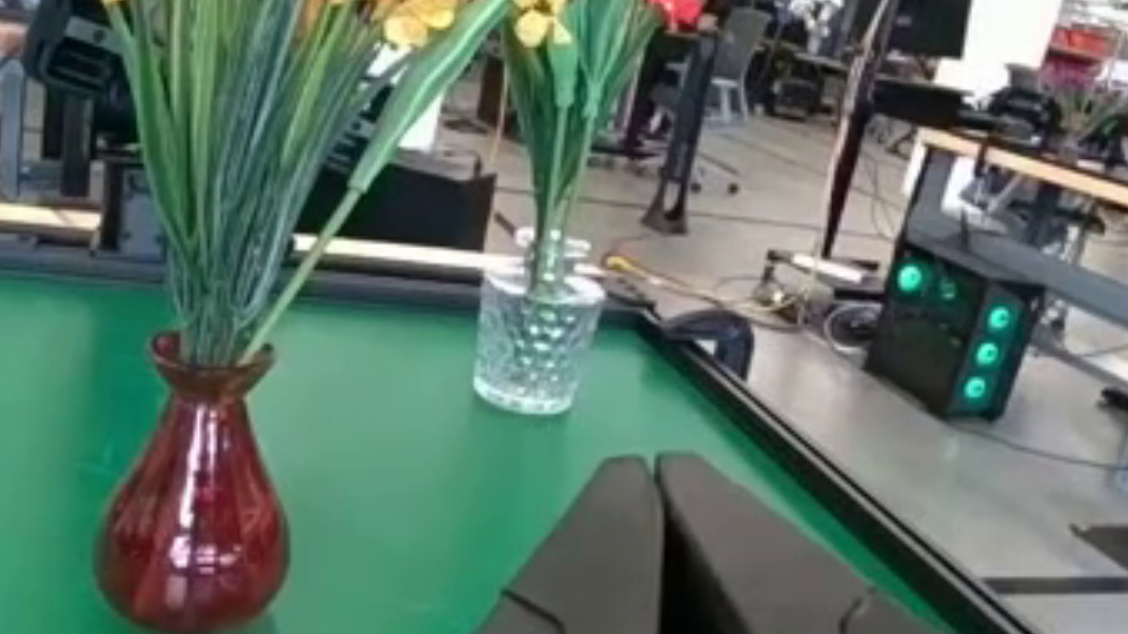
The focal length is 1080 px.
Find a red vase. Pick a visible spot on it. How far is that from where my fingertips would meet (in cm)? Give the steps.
Where the fingertips would meet: pixel (627, 511), depth ≈ 10.9 cm
Red vase: pixel (191, 555), depth ≈ 37.7 cm
Ahead = object depth - fingertip depth = 37.7 - 10.9 = 26.8 cm
Right of the fingertips ≈ -12.6 cm
Down from the fingertips ≈ 6.1 cm
Distance = √(ahead² + right² + down²) = √(26.8² + (-12.6)² + 6.1²) = 30.2 cm
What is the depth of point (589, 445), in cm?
60.9
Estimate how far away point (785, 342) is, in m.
4.10
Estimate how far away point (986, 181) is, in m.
4.09
